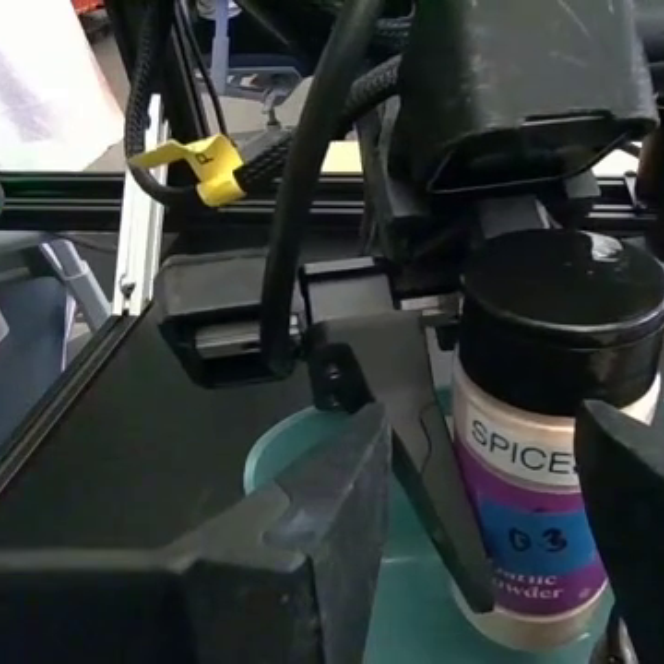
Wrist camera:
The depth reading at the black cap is 127 mm.
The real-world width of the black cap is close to 41 mm.
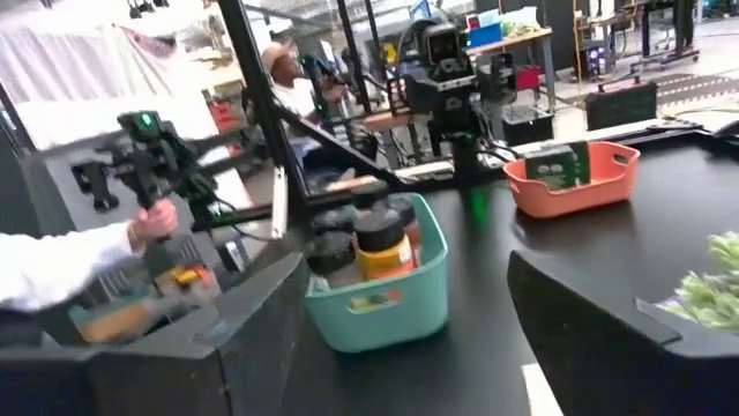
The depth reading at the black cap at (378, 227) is 347 mm.
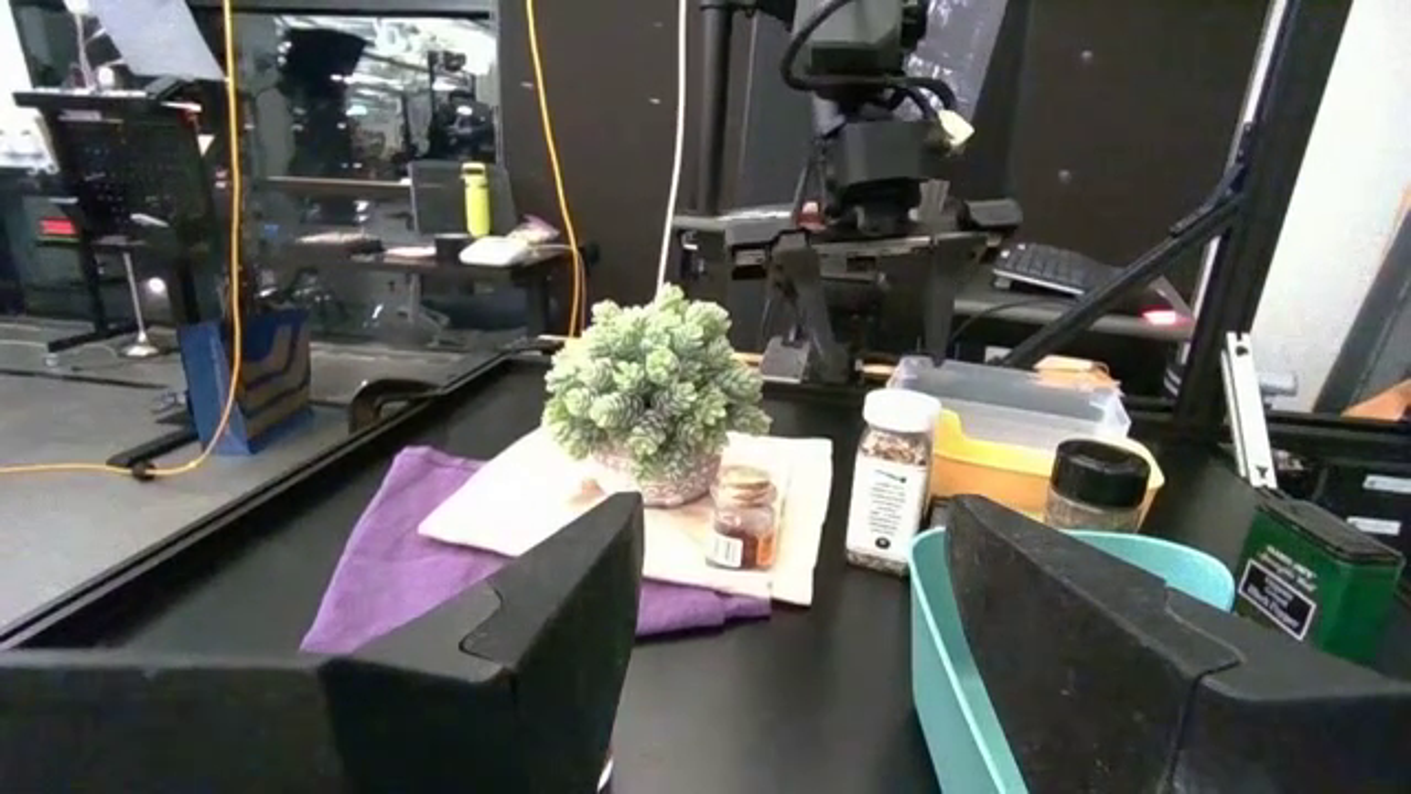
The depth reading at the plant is 441 mm.
